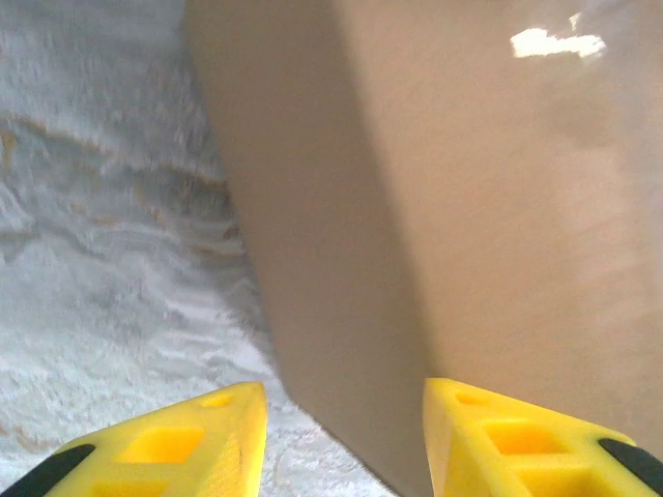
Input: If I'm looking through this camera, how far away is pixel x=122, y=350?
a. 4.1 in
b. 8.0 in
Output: b
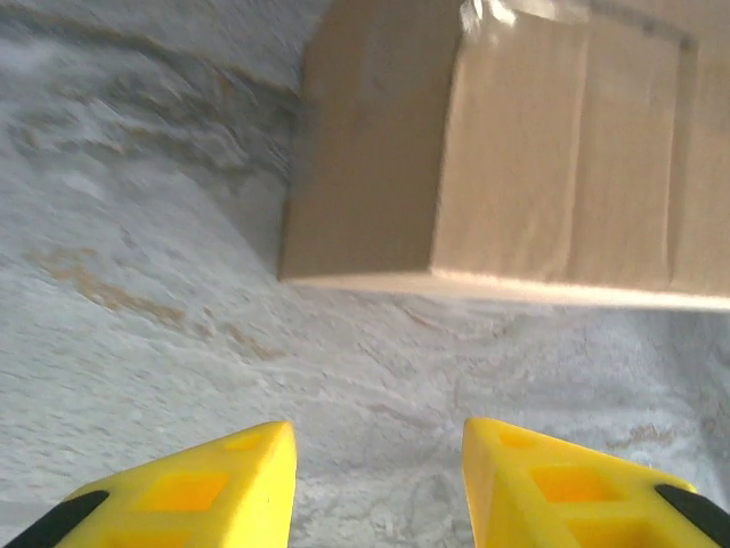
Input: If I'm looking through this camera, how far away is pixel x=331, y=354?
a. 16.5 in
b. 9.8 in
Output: b
